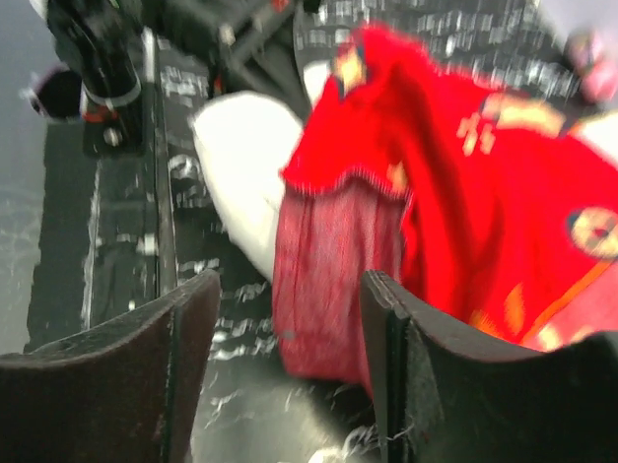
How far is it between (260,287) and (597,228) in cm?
30.5

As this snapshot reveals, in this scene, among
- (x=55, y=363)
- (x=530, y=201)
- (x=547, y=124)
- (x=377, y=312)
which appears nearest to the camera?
(x=55, y=363)

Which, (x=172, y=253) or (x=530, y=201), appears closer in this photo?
(x=530, y=201)

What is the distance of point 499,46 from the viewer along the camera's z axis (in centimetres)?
66.8

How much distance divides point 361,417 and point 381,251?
233 millimetres

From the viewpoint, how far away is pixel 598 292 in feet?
0.62

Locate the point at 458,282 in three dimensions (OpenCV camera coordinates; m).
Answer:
(0.080, 0.027, 0.206)

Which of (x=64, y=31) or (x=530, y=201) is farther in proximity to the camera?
(x=64, y=31)

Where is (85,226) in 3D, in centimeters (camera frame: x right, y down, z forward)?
(-24.5, -0.6, 42.2)

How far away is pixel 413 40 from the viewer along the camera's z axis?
63.9 cm

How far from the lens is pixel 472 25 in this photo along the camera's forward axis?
684 millimetres

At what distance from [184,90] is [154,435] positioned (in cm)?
51.8

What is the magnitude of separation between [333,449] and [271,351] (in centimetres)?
10.8

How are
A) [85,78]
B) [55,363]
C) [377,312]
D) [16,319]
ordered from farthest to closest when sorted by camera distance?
1. [85,78]
2. [16,319]
3. [377,312]
4. [55,363]

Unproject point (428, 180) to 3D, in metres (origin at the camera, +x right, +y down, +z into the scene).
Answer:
(0.065, -0.027, 0.210)

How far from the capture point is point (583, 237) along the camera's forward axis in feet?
0.65

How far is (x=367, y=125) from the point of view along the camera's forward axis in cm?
22.2

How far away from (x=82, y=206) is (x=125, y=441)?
0.42m

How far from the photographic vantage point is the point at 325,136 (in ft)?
0.71

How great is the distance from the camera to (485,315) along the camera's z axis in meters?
0.19

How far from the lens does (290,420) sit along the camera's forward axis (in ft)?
1.20

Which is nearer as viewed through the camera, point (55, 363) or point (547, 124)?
point (55, 363)

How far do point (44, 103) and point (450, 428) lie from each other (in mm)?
583
